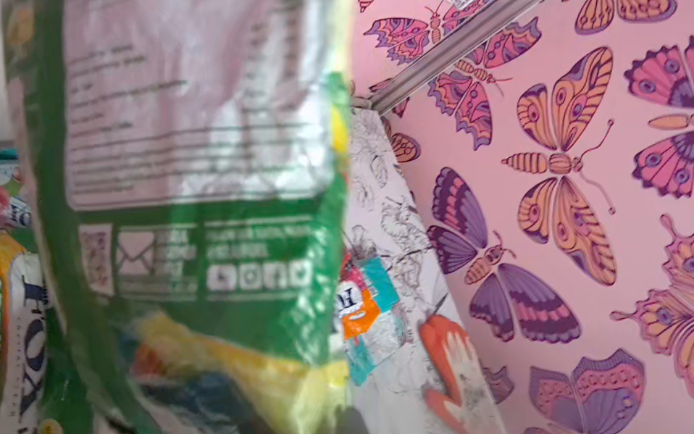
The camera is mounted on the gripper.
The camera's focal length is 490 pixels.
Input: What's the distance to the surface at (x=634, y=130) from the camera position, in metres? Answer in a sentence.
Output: The depth of the surface at (x=634, y=130) is 0.732 m.
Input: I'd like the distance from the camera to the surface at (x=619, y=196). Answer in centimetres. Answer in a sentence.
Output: The surface at (x=619, y=196) has a depth from the camera of 75.3 cm.
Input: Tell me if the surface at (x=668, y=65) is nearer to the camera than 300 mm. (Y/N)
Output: N
